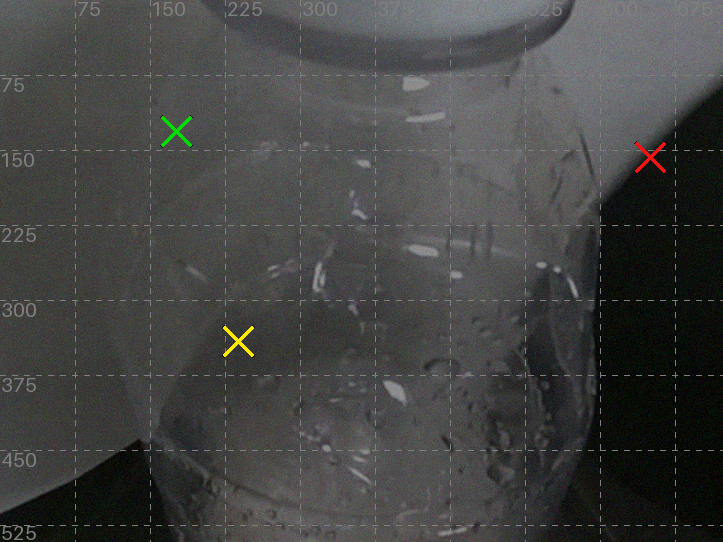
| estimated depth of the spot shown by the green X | 4 inches |
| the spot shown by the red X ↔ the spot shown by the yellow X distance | 4 inches |
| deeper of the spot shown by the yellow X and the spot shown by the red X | The spot shown by the red X |
